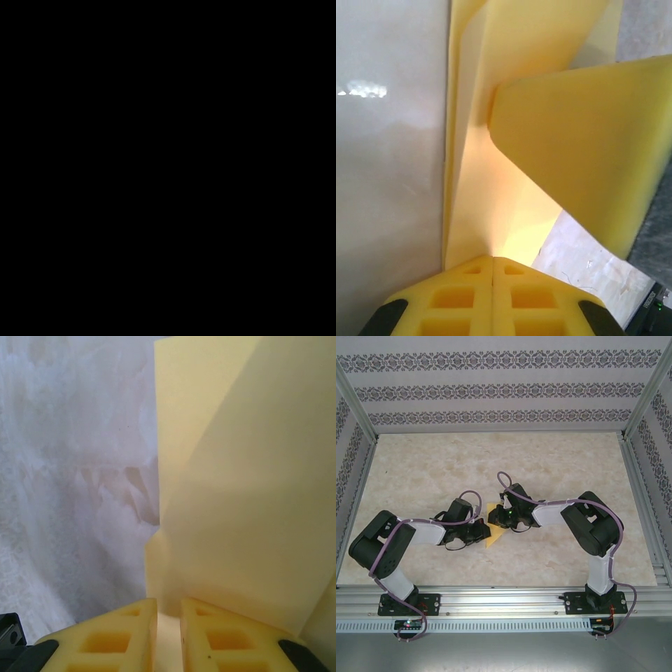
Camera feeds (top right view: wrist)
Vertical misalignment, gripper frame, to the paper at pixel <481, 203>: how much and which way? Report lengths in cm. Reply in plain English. The gripper's vertical error to the paper at pixel <481, 203>, expressed in its own frame, is 2.7 centimetres up.
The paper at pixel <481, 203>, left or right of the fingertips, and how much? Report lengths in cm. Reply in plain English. The off-center distance of the paper at pixel <481, 203> from the gripper centerline is 0.4 centimetres left.
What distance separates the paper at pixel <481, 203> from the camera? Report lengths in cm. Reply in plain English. Seen from the camera, the paper at pixel <481, 203> lies at a depth of 8.3 centimetres.
